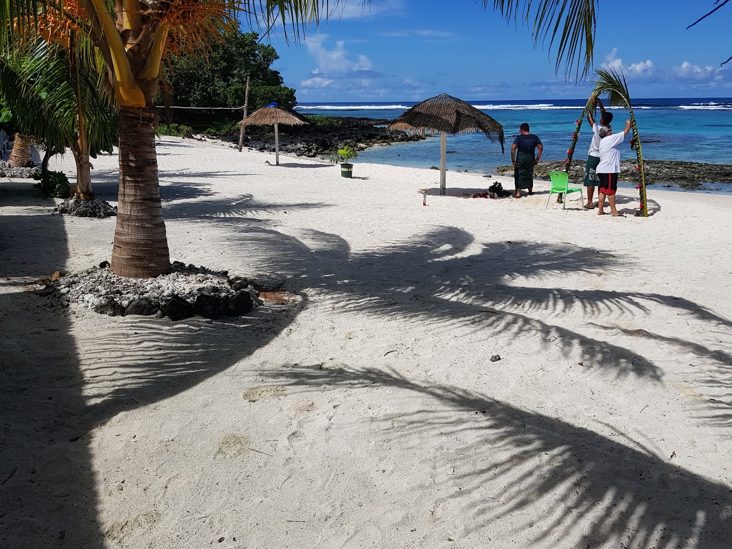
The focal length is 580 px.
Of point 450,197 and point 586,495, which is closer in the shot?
point 586,495

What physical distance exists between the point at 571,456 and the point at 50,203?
381 inches

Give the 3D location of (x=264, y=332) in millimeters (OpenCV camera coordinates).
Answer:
(-824, 472, 4744)

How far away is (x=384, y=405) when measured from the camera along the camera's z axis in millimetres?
3645

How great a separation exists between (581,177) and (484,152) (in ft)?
40.9

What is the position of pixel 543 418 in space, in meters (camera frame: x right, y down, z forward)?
(1.08, 0.87, 3.51)

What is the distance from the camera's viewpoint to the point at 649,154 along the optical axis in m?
28.6

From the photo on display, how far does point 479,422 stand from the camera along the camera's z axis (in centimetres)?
343

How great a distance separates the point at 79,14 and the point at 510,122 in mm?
68431

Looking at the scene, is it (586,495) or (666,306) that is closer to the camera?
(586,495)

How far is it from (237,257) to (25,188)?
6867mm

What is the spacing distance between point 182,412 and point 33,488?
0.90 meters

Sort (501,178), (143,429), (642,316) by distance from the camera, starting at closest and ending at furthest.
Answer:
1. (143,429)
2. (642,316)
3. (501,178)

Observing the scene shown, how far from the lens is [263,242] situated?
298 inches

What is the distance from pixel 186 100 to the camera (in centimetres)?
3915

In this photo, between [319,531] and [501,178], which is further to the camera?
[501,178]

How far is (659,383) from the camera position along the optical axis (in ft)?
13.0

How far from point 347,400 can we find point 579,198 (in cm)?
994

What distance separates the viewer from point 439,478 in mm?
2937

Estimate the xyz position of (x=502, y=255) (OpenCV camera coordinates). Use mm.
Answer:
(1768, -248, 7492)

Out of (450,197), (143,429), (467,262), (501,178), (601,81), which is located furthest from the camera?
(501,178)

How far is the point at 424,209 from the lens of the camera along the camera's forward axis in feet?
37.0

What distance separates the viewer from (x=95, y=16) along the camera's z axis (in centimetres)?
444
